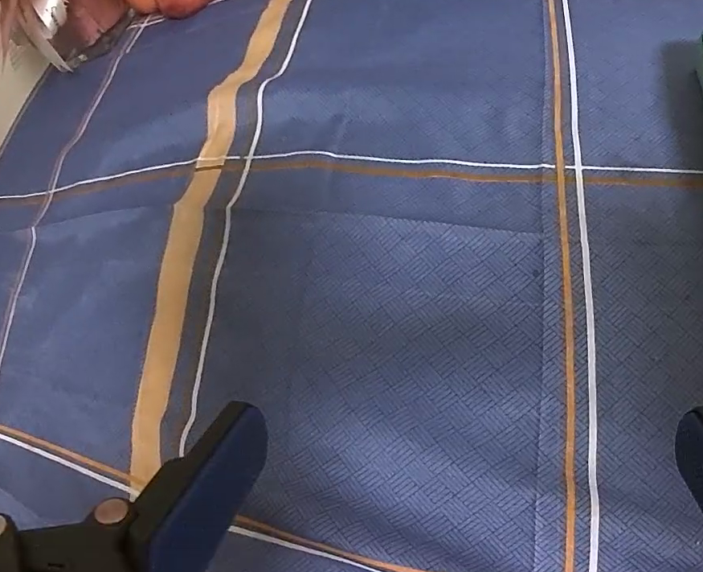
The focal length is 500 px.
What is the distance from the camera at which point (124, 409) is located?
0.880 feet

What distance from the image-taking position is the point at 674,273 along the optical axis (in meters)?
0.19

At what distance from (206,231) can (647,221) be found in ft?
0.81

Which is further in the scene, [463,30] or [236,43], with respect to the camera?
[236,43]

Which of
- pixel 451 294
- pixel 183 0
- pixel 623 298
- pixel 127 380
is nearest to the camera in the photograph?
pixel 623 298

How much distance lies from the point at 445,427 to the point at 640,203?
0.14 meters

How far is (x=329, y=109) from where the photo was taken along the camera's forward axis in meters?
0.30

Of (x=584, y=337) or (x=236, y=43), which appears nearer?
(x=584, y=337)

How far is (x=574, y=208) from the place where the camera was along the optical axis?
21.9cm

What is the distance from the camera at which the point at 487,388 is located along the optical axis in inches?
7.99

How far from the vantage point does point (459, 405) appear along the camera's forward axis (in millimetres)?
204

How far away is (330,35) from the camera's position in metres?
0.33

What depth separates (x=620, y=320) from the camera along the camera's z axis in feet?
0.63

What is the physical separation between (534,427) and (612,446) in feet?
0.11

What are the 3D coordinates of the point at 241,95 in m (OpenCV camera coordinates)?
(-0.084, -0.133, 0.332)

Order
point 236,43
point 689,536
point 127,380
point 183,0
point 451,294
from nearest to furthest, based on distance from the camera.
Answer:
point 689,536, point 451,294, point 127,380, point 236,43, point 183,0

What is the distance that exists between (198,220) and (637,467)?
0.894ft

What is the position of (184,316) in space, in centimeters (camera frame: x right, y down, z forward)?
(-9.8, 1.8, 27.6)

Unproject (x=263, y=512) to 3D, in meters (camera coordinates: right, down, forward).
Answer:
(-0.046, 0.105, 0.215)

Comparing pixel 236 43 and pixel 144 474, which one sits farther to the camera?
pixel 236 43

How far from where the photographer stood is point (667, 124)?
0.22 meters

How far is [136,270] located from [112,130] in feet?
0.54

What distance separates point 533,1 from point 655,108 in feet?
0.40
